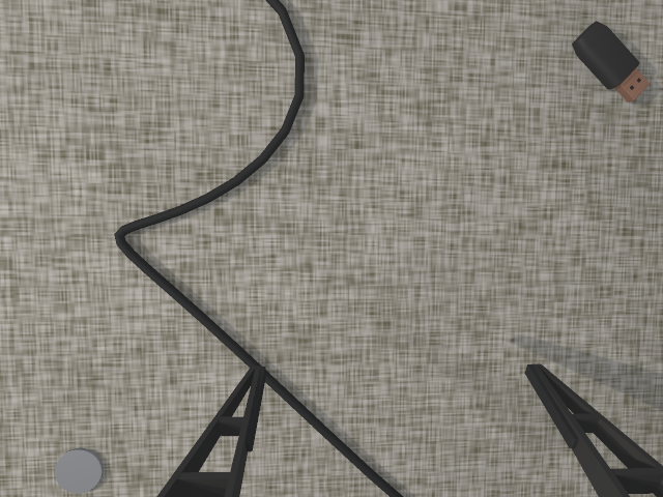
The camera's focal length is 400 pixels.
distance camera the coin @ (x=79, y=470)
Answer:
Around 0.201 m
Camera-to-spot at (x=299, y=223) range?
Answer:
Around 0.203 m
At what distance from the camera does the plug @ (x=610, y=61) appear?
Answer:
Around 0.200 m
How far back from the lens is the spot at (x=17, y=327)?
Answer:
Around 0.197 m
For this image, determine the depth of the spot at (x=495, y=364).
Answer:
Around 0.216 m
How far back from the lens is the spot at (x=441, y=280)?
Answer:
Around 0.211 m
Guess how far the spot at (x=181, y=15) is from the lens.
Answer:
Around 0.193 m
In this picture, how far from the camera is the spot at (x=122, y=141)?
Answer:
Around 0.195 m
